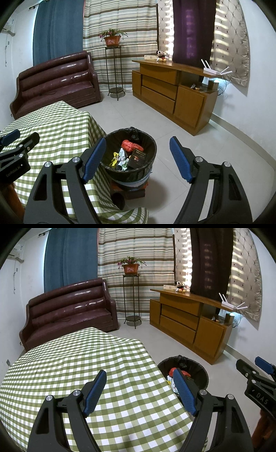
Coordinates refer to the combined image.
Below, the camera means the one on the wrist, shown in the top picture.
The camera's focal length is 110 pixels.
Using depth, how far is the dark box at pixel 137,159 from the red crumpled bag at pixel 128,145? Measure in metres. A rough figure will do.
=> Approximately 0.08 metres.
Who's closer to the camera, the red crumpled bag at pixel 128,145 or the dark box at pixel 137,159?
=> The dark box.
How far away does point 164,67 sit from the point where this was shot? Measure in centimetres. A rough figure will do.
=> Approximately 107 centimetres.
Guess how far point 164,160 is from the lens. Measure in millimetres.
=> Approximately 823 millimetres.
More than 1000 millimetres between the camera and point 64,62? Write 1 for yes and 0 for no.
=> 1
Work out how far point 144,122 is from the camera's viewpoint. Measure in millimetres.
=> Approximately 1314 millimetres.
